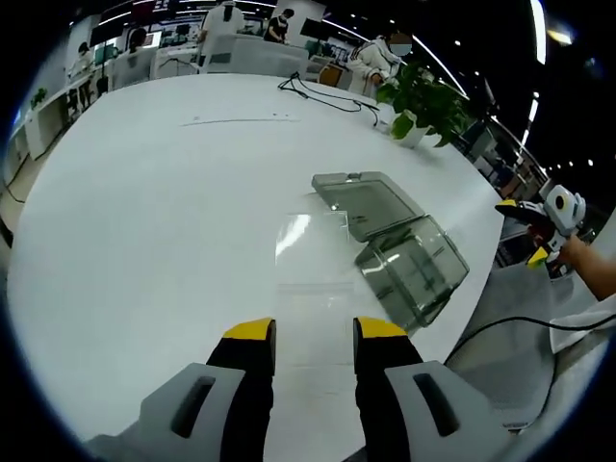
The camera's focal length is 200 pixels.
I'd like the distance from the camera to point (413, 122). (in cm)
54.1 cm
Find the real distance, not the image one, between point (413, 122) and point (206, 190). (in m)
0.637 m
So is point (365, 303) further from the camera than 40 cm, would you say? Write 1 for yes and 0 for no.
0
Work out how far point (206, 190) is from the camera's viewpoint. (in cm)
23.9 cm
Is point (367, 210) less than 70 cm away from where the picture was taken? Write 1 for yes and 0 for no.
1
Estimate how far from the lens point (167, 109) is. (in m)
0.350 m
